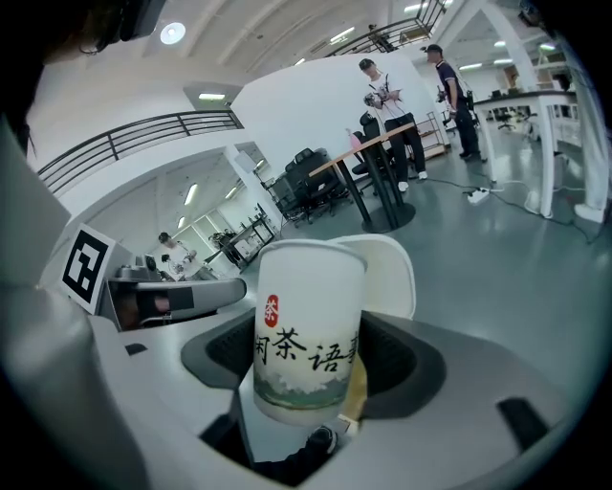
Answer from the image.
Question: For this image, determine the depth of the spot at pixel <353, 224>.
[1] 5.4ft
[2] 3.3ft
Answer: 1

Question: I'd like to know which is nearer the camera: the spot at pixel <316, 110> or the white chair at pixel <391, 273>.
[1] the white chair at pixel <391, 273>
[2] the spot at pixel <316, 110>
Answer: 1

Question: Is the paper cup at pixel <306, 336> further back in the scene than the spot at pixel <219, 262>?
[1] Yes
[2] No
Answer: 2

